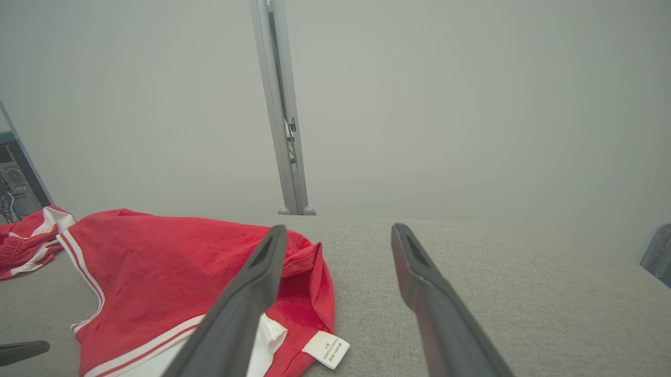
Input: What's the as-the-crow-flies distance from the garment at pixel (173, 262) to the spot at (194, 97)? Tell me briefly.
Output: About 59.5 centimetres.
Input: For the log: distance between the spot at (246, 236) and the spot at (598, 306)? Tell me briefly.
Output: Around 35.9 centimetres, point to point.
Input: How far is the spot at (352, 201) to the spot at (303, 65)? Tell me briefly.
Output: Roughly 36.6 centimetres in a straight line.
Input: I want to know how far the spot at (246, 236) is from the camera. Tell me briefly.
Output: 26.6 centimetres, roughly.
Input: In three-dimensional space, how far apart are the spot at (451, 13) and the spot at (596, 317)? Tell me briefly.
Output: Somewhere around 57.3 centimetres.
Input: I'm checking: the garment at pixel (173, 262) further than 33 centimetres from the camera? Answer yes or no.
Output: No.
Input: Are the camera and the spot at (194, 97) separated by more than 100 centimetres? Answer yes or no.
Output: No.
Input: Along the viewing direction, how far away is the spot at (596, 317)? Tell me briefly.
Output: Roughly 22.9 centimetres from the viewpoint.
